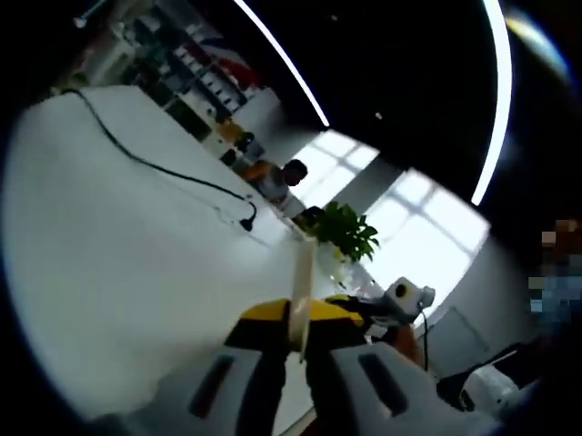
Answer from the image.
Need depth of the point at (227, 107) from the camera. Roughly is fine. ~13ft
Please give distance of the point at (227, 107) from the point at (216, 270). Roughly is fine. ~16ft
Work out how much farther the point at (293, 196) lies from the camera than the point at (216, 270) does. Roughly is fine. ~11ft
